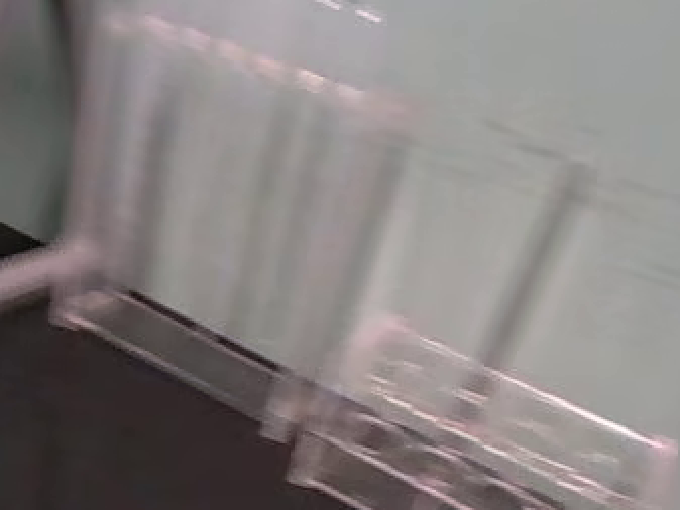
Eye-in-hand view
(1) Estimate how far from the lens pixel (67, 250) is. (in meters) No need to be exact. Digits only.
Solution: 0.52
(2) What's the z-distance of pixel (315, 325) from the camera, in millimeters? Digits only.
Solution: 466
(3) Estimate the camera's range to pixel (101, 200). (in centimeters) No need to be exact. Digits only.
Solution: 45
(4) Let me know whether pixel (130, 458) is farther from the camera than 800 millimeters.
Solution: no
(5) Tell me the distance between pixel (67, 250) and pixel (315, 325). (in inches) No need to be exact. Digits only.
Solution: 7
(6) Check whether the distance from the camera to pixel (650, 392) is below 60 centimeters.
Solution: yes
